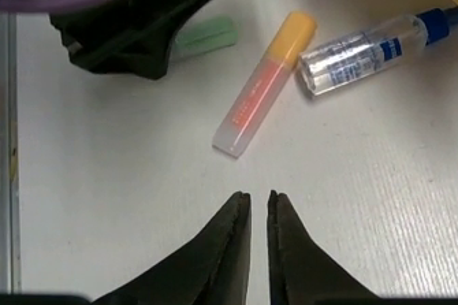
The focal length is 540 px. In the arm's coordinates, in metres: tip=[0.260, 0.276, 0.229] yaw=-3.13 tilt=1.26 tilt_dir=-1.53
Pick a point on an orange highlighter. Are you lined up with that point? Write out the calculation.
Orange highlighter: pixel (261, 90)
Spot straight below the gripper: (302, 293)
Gap right in the picture ~ -0.026 m
Gap up in the picture ~ 0.138 m
Picture right, in the arm's axes = (cos(yaw), sin(yaw)) = (cos(-3.13), sin(-3.13)) = (-1.000, -0.012)
Picture up, in the arm's axes = (-sin(yaw), cos(yaw)) = (0.012, -1.000)
Move = gap right * picture right + gap up * picture up = -0.026 * (-1.000, -0.012) + 0.138 * (0.012, -1.000) = (0.028, -0.138) m
Goal = tip + move = (0.260, 0.276) + (0.028, -0.138) = (0.288, 0.138) m
Distance to move = sqrt(0.028**2 + (-0.138)**2) = 0.141 m
Lined up (within 0.02 m)? 0.141 >= 0.02, so no
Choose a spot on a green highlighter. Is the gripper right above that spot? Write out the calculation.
Green highlighter: pixel (209, 36)
Spot straight below the gripper: (302, 293)
Gap right in the picture ~ -0.067 m
Gap up in the picture ~ 0.186 m
Picture right, in the arm's axes = (cos(yaw), sin(yaw)) = (cos(-3.13), sin(-3.13)) = (-1.000, -0.012)
Picture up, in the arm's axes = (-sin(yaw), cos(yaw)) = (0.012, -1.000)
Move = gap right * picture right + gap up * picture up = -0.067 * (-1.000, -0.012) + 0.186 * (0.012, -1.000) = (0.069, -0.185) m
Goal = tip + move = (0.260, 0.276) + (0.069, -0.185) = (0.329, 0.091) m
Distance to move = sqrt(0.069**2 + (-0.185)**2) = 0.197 m
Lined up (within 0.02 m)? 0.197 >= 0.02, so no
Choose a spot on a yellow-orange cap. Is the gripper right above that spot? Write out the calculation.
Yellow-orange cap: pixel (295, 36)
Spot straight below the gripper: (302, 293)
Gap right in the picture ~ -0.002 m
Gap up in the picture ~ 0.180 m
Picture right, in the arm's axes = (cos(yaw), sin(yaw)) = (cos(-3.13), sin(-3.13)) = (-1.000, -0.012)
Picture up, in the arm's axes = (-sin(yaw), cos(yaw)) = (0.012, -1.000)
Move = gap right * picture right + gap up * picture up = -0.002 * (-1.000, -0.012) + 0.180 * (0.012, -1.000) = (0.004, -0.180) m
Goal = tip + move = (0.260, 0.276) + (0.004, -0.180) = (0.264, 0.096) m
Distance to move = sqrt(0.004**2 + (-0.180)**2) = 0.180 m
Lined up (within 0.02 m)? 0.180 >= 0.02, so no
